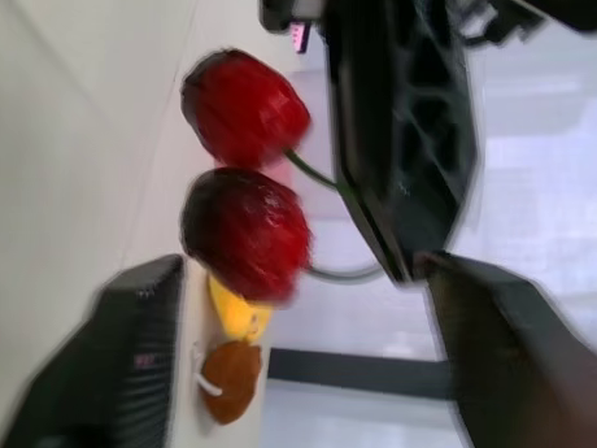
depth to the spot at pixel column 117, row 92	33.7 centimetres
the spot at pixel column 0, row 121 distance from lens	23.9 centimetres
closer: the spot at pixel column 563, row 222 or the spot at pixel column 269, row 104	the spot at pixel column 269, row 104
